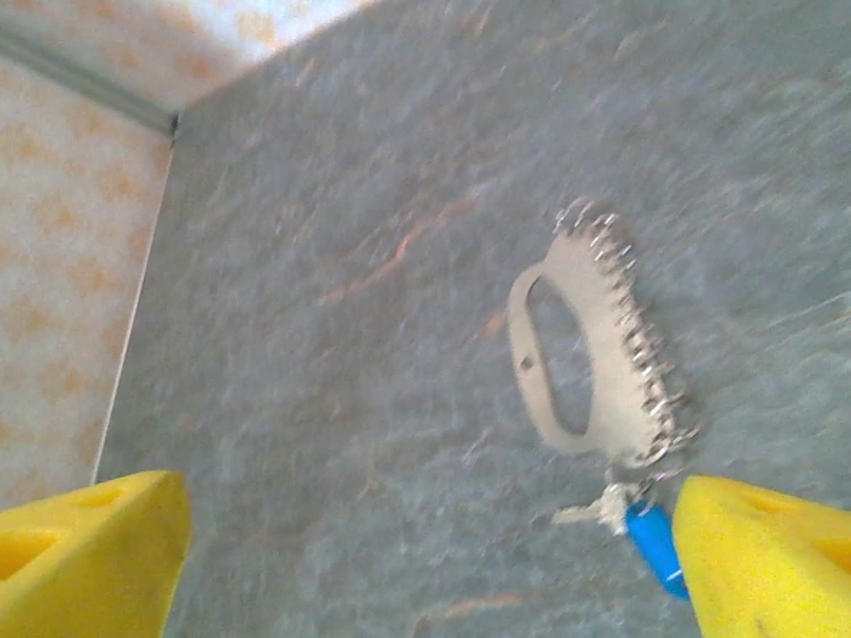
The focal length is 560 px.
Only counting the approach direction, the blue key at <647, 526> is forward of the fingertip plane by 135mm.
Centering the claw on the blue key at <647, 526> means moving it 110mm right and 162mm down.
